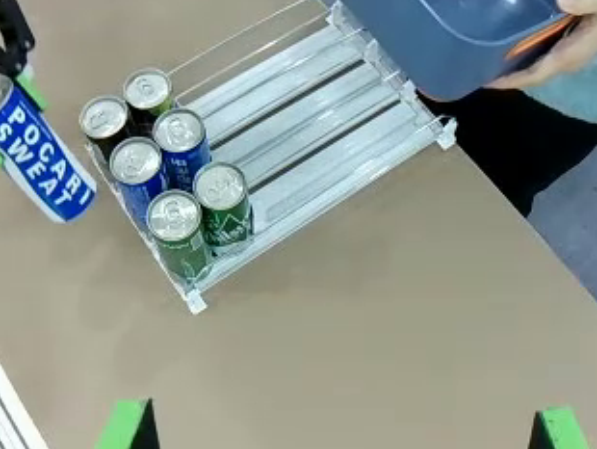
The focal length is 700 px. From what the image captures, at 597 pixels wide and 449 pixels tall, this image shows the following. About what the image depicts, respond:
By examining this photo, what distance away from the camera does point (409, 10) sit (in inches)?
21.51

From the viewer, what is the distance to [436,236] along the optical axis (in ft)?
2.589

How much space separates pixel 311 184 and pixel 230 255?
0.425ft

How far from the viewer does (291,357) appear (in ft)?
2.404

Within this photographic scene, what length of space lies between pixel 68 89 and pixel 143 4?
0.164 m

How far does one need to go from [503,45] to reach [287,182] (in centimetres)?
34.9

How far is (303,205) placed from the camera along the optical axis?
2.611 feet

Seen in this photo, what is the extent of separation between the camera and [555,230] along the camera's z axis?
179.1 centimetres

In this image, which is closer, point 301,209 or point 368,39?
point 301,209

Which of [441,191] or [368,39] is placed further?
[368,39]

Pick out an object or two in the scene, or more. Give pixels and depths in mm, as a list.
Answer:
- dispenser (312, 95): 855 mm

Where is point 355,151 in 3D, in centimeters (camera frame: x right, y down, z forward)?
(6.8, -8.8, 82.6)

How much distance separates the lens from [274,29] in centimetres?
90.2

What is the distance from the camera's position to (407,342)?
0.740 metres

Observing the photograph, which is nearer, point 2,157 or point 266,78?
point 2,157

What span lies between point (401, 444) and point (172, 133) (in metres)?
0.396

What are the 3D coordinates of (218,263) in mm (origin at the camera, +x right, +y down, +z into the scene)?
(-89, 43, 762)

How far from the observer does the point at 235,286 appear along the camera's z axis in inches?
30.04
